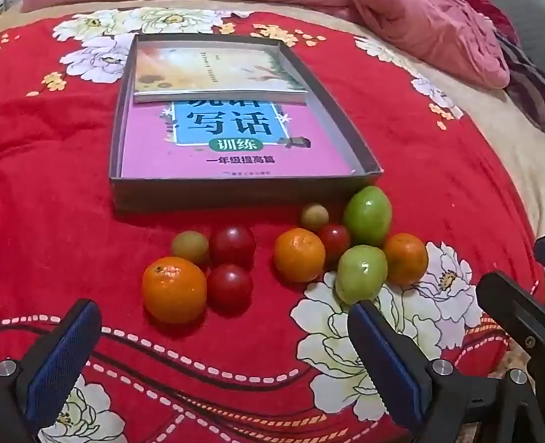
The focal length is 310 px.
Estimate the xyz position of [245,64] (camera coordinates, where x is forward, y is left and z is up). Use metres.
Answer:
(0.377, 0.031, 0.212)

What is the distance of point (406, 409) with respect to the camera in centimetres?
6.6

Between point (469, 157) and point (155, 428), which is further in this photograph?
point (469, 157)

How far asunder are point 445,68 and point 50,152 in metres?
0.90

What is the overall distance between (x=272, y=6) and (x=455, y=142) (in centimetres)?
57.2

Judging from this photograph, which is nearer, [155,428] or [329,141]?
[155,428]

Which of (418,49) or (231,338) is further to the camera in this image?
(418,49)

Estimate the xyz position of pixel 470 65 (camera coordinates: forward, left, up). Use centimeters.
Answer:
(64.6, -57.6, 42.1)

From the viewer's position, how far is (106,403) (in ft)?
0.47

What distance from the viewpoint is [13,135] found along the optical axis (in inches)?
8.89

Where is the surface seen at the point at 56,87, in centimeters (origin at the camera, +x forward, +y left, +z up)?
(26.8, 24.7, 15.9)

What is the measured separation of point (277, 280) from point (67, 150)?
22.4cm

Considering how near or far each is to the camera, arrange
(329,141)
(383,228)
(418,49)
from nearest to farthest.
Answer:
(383,228), (329,141), (418,49)

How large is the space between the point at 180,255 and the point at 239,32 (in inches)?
16.98

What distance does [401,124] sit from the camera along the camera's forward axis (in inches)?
15.13

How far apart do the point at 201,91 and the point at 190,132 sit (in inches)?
2.48

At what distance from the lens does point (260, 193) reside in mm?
232

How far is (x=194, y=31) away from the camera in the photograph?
42.2 cm

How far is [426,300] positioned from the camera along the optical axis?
233mm

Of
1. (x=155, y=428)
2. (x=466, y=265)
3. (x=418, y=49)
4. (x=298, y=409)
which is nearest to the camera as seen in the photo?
(x=155, y=428)

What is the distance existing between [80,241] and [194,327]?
101 mm

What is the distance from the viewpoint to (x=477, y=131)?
0.42m

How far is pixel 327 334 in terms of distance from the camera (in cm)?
20.1
